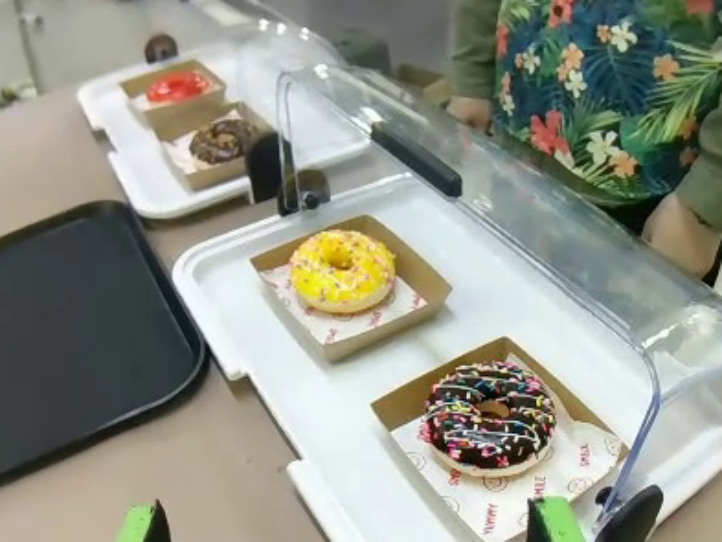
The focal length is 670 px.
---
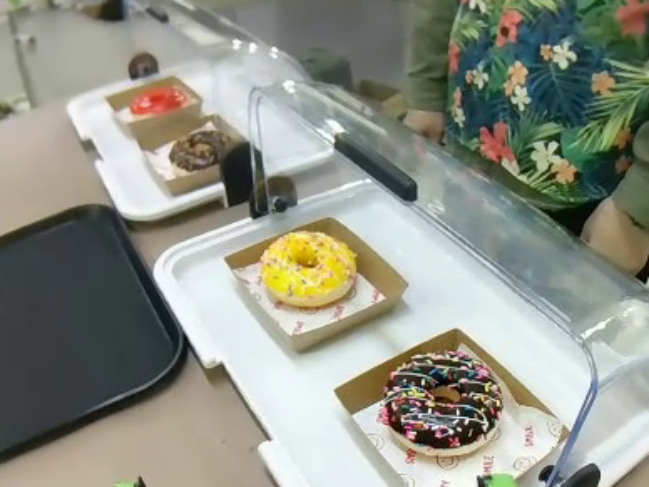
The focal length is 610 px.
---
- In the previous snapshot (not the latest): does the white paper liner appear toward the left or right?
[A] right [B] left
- [A] right
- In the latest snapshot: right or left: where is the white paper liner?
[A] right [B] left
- [A] right
